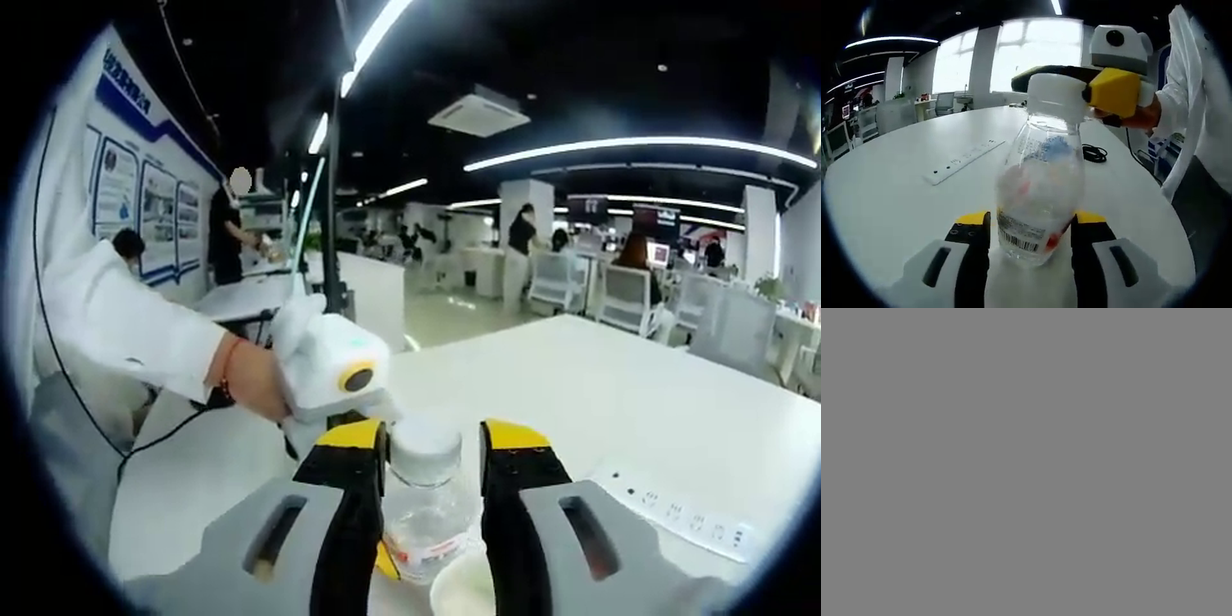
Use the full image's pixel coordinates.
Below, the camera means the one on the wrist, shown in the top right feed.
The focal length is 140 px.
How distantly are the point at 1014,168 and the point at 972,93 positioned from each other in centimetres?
324.0

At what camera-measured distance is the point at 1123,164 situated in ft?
1.334

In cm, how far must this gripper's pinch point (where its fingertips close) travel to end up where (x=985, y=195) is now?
12.1

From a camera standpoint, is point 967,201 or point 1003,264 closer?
point 1003,264

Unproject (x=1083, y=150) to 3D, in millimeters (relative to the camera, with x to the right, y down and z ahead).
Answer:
(189, -7, 457)

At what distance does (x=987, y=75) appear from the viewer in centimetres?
244.0

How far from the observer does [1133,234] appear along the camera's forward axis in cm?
14.7

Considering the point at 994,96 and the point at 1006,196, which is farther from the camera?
the point at 994,96

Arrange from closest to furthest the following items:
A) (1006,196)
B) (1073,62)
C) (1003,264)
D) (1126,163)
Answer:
(1006,196), (1003,264), (1126,163), (1073,62)

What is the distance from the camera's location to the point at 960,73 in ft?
8.723

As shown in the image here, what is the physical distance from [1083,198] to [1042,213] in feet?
0.674

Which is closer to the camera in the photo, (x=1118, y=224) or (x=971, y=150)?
(x=1118, y=224)

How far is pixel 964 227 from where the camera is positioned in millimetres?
77

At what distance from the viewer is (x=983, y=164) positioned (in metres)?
0.308

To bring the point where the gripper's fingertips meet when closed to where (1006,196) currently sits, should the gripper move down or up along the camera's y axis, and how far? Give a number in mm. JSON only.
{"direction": "up", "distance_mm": 27}

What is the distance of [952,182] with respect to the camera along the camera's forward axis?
0.227 metres

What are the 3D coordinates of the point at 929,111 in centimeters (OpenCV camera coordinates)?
(-210.4, -85.7, 214.9)

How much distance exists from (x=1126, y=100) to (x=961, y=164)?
1.058ft

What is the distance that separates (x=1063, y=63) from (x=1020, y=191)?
8.493 ft

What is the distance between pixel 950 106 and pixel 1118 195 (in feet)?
9.964

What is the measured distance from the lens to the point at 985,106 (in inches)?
106.77

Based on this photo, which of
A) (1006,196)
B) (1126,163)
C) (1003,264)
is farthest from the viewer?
(1126,163)

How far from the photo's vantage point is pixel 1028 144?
0.206 feet

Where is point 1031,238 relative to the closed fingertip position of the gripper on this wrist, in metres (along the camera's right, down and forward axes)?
(0.003, 0.004, -0.051)

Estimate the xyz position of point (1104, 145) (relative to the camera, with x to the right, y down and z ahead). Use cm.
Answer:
(35.4, -3.4, 58.8)

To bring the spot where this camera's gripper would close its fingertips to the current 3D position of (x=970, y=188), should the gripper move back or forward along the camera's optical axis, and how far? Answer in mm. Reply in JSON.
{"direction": "forward", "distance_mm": 98}

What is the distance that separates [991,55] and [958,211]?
10.110 ft
